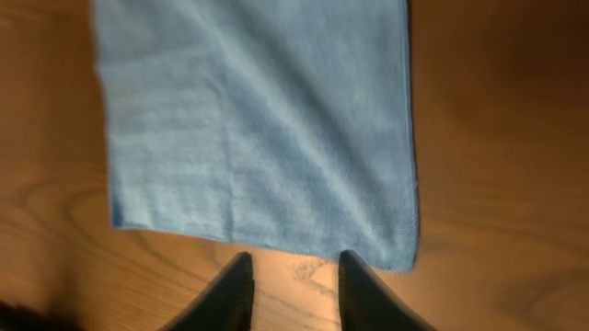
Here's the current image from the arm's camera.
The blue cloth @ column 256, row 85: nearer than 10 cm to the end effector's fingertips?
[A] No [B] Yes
[A]
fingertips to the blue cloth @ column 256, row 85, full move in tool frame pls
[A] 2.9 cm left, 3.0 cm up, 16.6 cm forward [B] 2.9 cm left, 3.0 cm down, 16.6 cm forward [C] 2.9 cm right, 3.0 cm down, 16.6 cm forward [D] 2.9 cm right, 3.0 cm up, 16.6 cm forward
[A]
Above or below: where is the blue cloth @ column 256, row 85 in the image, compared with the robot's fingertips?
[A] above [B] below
[A]
